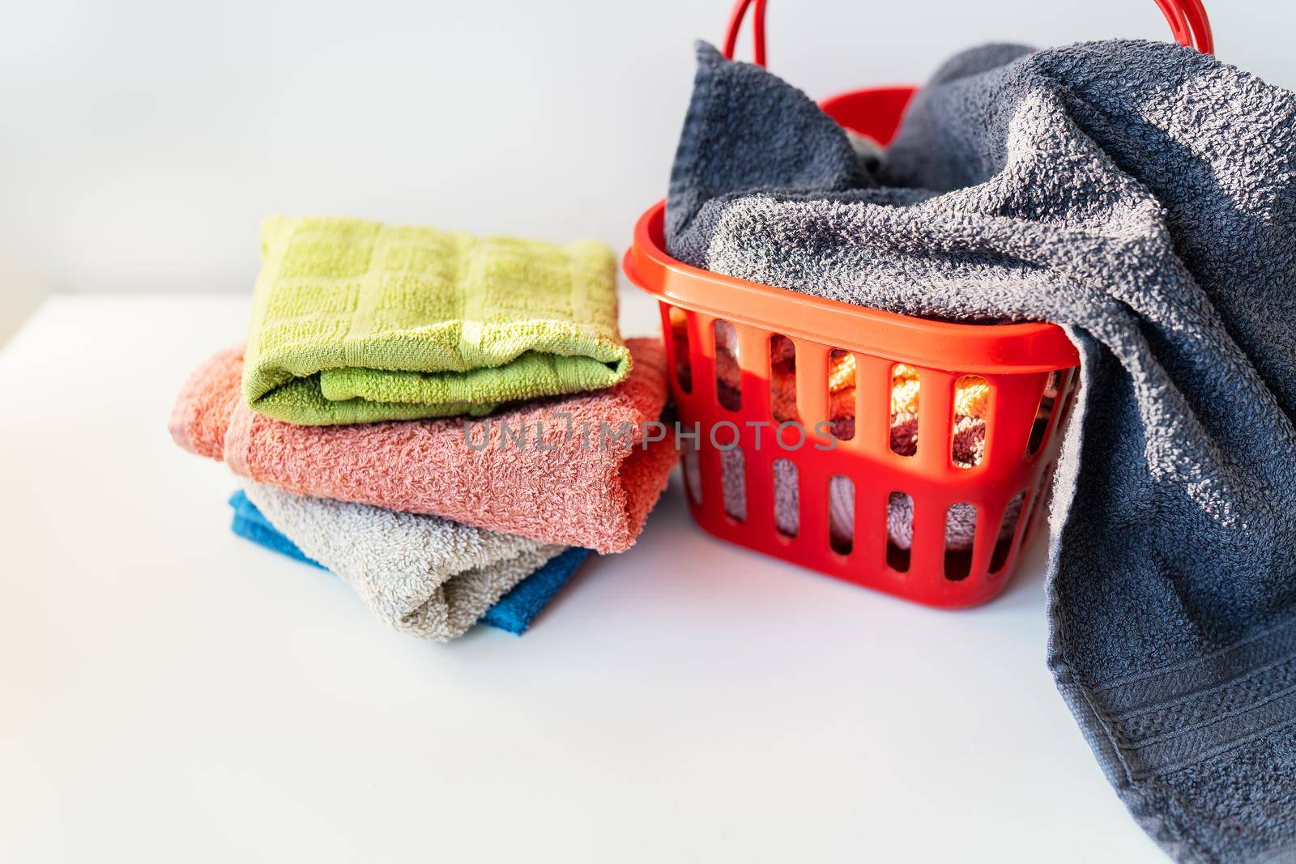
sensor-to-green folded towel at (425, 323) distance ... 70.3 cm
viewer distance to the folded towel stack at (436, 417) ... 68.9 cm
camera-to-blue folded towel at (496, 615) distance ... 70.4 cm
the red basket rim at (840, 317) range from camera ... 64.1 cm
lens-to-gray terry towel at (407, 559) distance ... 67.5 cm
